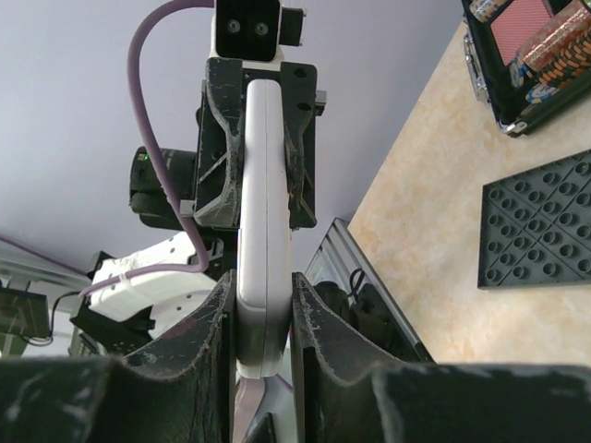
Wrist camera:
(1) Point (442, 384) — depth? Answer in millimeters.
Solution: Maybe 34 mm.
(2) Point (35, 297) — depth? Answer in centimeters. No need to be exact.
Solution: I'd estimate 63 cm.
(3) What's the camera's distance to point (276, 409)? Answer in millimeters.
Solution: Somewhere near 809 mm.
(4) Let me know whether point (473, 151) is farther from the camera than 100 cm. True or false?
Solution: false
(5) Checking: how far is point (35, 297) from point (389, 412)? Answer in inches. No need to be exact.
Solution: ~29 in
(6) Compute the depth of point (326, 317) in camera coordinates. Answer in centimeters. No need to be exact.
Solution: About 10 cm.
